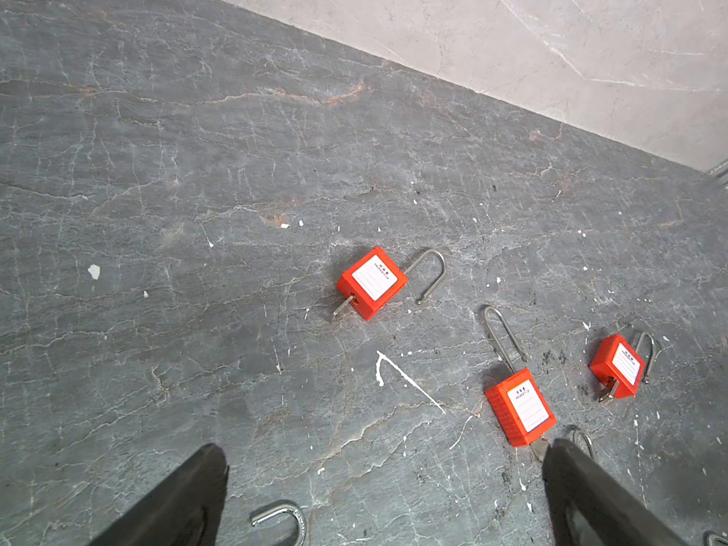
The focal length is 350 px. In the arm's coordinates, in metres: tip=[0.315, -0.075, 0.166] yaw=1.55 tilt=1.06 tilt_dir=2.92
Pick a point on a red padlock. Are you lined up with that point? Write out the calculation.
Red padlock: pixel (617, 365)
Spot straight below the gripper: (299, 488)
Error right in the image ≈ 0.288 m
Error up in the image ≈ 0.096 m
Image right, in the arm's axes = (cos(yaw), sin(yaw)) = (cos(1.55), sin(1.55)) = (0.021, 1.000)
Image up, in the arm's axes = (-sin(yaw), cos(yaw)) = (-1.000, 0.021)
Move = error right × image right + error up × image up = 0.288 × (0.021, 1.000) + 0.096 × (-1.000, 0.021) = (-0.090, 0.290) m
New position = tip + move = (0.315, -0.075) + (-0.090, 0.290) = (0.225, 0.215) m
Distance to move = √((-0.090)² + 0.290²) = 0.304 m
Lined up (within 0.02 m)? 0.304 ≥ 0.02, so no
